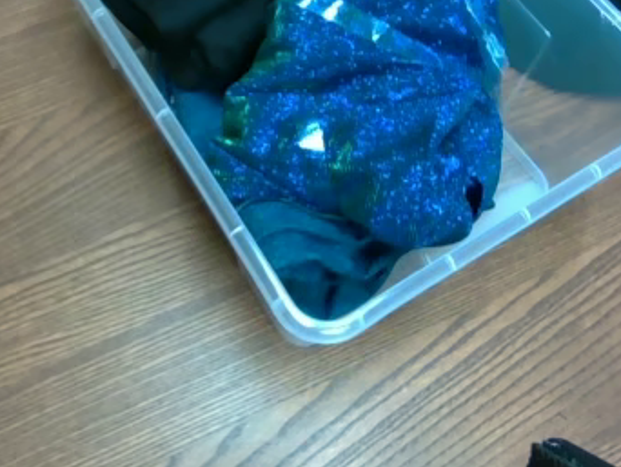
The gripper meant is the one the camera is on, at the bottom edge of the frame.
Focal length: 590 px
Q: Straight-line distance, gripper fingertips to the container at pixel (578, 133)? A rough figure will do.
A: 16 inches
